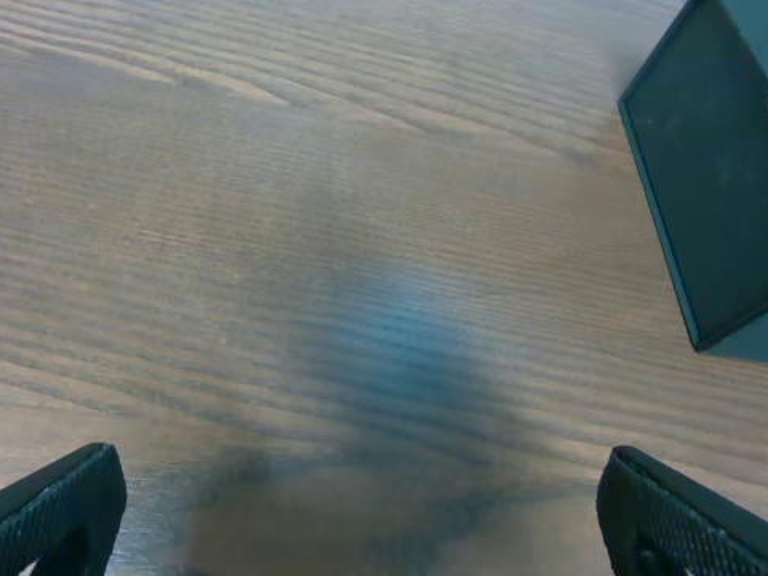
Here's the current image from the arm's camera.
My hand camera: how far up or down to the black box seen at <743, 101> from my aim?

46 mm up

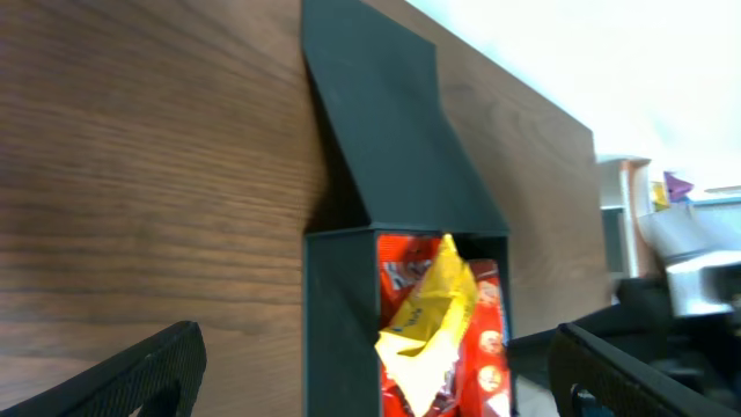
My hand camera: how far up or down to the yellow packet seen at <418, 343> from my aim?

111 mm down

